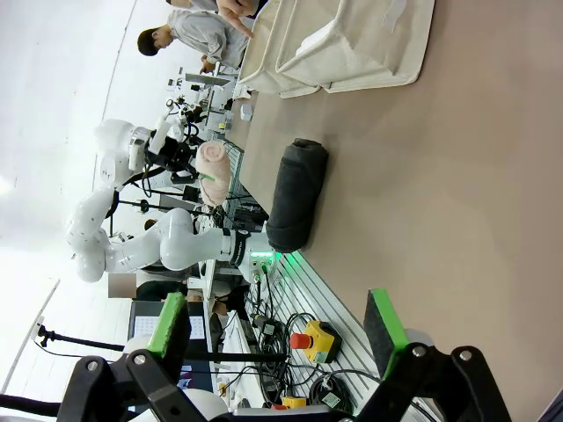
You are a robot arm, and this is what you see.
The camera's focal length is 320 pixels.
estimated depth of the fluffy cream towel at (x=212, y=157):
742mm
width of the dark grey towel at (x=303, y=160) in scene:
77mm
the dark grey towel at (x=303, y=160) length:
207mm
the dark grey towel at (x=303, y=160) distance from lens:
533mm
